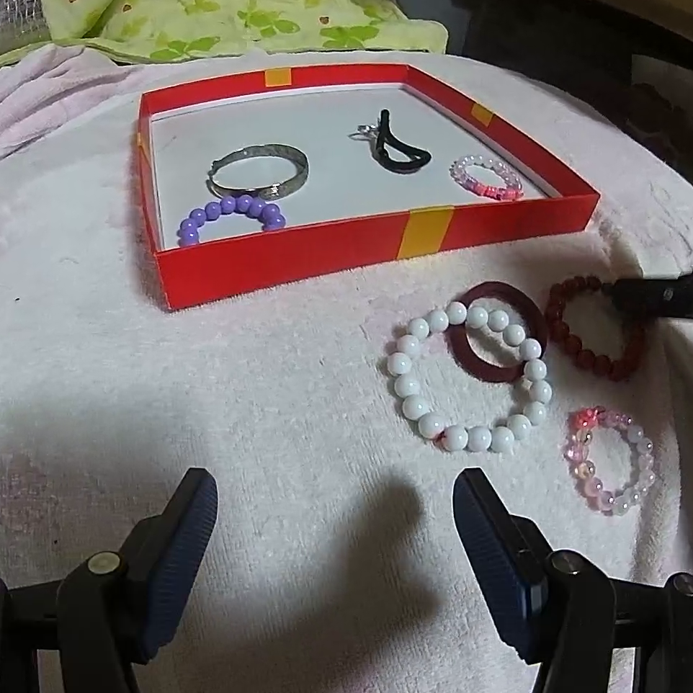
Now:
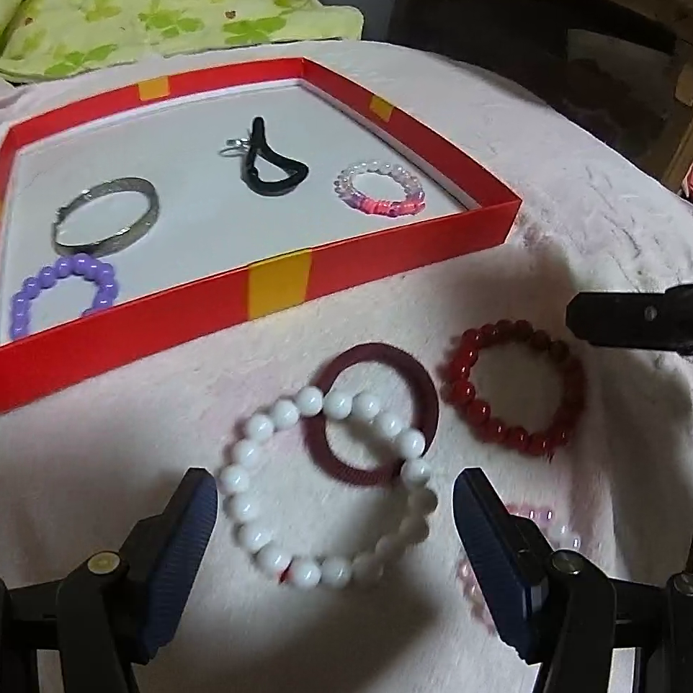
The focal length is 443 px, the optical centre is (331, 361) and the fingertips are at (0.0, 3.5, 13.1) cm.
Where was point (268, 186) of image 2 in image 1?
[398, 165]
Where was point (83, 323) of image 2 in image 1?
[264, 237]
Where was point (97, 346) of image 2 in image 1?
[279, 259]
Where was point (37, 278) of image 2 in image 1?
[204, 210]
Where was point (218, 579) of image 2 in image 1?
[383, 441]
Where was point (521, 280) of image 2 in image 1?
[597, 258]
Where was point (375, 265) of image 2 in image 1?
[494, 229]
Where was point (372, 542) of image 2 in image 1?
[504, 419]
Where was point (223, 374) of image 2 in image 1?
[381, 295]
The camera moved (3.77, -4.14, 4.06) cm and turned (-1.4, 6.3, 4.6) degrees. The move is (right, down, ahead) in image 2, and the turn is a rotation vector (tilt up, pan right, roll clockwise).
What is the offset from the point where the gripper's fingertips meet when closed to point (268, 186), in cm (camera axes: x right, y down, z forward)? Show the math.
Same point in image 1: (398, 165)
Lens distortion: too large to triangulate
Estimated depth ≈ 22.1 cm
Right of the camera ≈ -3.4 cm
Down from the camera ≈ -9.4 cm
Offset = (right, down, depth) - fingertips = (-3.4, -9.4, 22.1) - (0.0, 3.5, 13.1) = (-3.4, -12.9, 9.0) cm
If I closed now, would that point be between the fingertips? no
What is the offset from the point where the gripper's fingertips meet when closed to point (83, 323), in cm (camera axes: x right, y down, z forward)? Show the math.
Same point in image 1: (264, 237)
Lens distortion: too large to triangulate
Estimated depth ≈ 13.1 cm
Right of the camera ≈ -8.3 cm
Down from the camera ≈ -1.3 cm
Offset = (right, down, depth) - fingertips = (-8.3, -1.3, 13.1) - (0.0, 3.5, 13.1) = (-8.3, -4.8, 0.0) cm
If I closed now, would that point be between the fingertips? no
